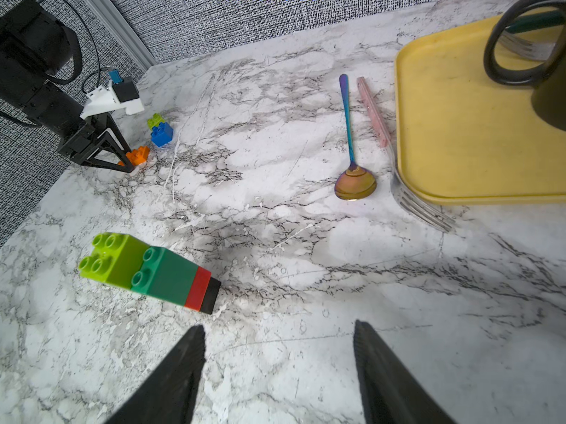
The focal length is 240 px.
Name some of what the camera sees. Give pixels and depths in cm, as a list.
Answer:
- spoon [347, 128]: 28.5 cm
- pink-handled metal fork [371, 111]: 27.5 cm

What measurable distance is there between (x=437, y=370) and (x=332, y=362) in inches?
2.73

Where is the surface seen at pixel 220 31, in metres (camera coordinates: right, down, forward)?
(-0.152, -0.407, 0.558)

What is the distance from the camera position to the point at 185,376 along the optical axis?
0.257ft

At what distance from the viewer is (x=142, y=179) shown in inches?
16.57

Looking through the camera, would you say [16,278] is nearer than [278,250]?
No

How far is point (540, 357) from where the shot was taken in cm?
14.9

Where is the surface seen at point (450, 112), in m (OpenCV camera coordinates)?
(0.171, -0.095, 0.246)

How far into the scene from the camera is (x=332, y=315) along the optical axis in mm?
201

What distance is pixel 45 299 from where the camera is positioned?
360mm

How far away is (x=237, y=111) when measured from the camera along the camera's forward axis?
1.336 feet

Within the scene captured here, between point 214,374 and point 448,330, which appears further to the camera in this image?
point 214,374

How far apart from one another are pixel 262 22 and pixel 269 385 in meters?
0.586

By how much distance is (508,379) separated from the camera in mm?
149

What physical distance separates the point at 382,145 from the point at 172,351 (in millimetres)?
252

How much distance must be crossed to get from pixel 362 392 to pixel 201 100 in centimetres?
51.6

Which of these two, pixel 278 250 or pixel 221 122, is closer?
pixel 278 250

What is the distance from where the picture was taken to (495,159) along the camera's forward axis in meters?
0.208
